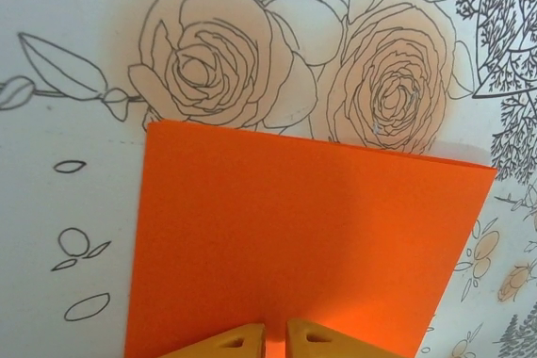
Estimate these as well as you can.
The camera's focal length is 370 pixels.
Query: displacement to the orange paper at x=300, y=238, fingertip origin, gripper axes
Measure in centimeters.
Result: 0.5 cm to the right, 2.8 cm up and 0.3 cm forward
